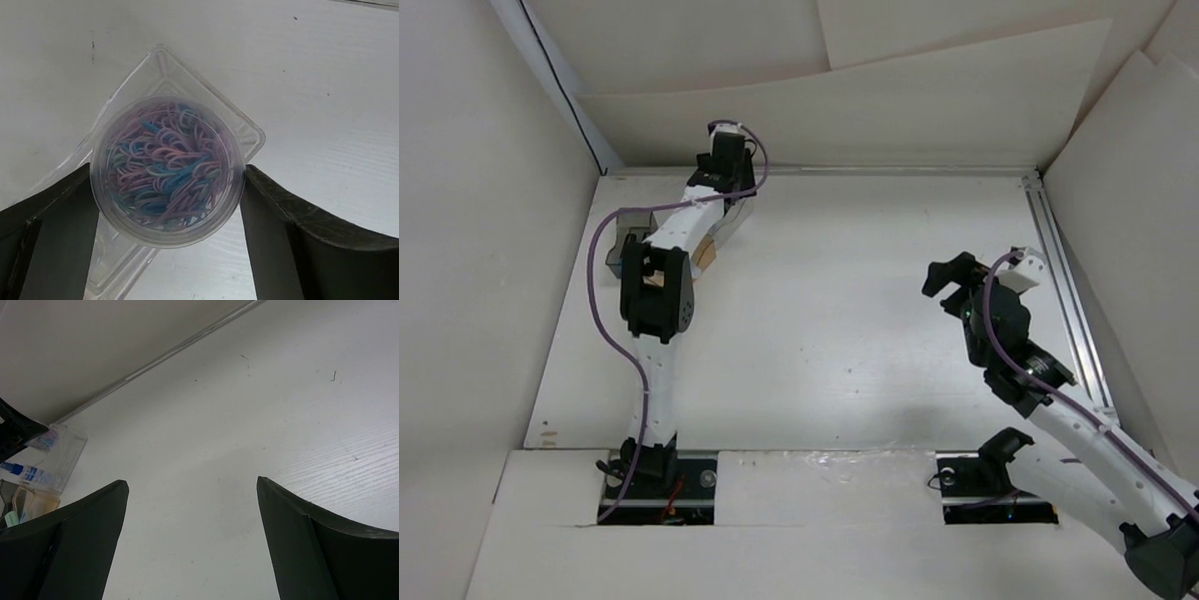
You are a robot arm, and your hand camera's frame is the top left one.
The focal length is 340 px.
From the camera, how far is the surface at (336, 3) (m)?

roughly 0.254 metres

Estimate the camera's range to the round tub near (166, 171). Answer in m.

roughly 0.141 metres

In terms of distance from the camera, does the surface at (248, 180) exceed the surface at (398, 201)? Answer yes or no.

no

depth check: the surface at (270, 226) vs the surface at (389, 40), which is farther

the surface at (389, 40)

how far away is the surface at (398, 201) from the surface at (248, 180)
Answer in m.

roughly 0.180 metres

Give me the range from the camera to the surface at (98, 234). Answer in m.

roughly 0.245 metres

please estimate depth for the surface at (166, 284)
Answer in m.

roughly 0.248 metres

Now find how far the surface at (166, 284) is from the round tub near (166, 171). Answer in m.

roughly 0.138 metres

